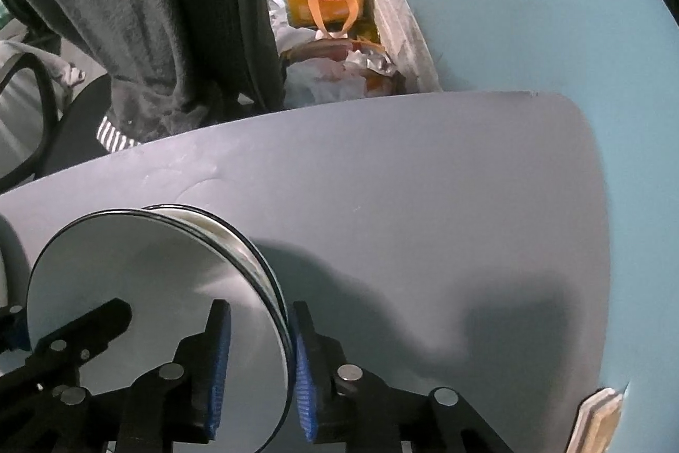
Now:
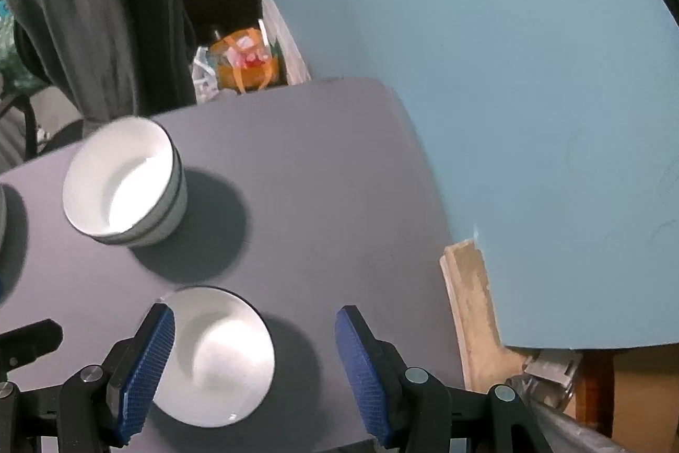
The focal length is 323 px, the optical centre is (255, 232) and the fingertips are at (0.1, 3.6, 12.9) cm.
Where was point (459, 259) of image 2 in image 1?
[601, 426]
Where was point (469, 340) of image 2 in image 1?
out of view
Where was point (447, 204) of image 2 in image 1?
[610, 328]
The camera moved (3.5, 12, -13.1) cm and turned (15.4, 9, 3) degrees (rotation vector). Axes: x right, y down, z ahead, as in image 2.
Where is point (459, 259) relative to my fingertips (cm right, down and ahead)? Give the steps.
Match in image 1: (601, 426)
Lens distortion: too large to triangulate
Depth by eye ≈ 23.4 cm
Right of the camera ≈ 17.3 cm
Down from the camera ≈ 2.3 cm
Offset = (right, down, depth) - fingertips = (17.3, 2.3, 23.4) - (0.1, 3.6, 12.9) = (17.2, -1.3, 10.5) cm
Between the fingers? no
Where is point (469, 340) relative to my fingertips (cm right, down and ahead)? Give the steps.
Match in image 1: out of view, so can't triangulate
Depth by eye ≈ 21.8 cm
Right of the camera ≈ 18.1 cm
Down from the camera ≈ 9.2 cm
Offset = (right, down, depth) - fingertips = (18.1, 9.2, 21.8) - (0.1, 3.6, 12.9) = (18.0, 5.6, 8.9) cm
Between the fingers? no
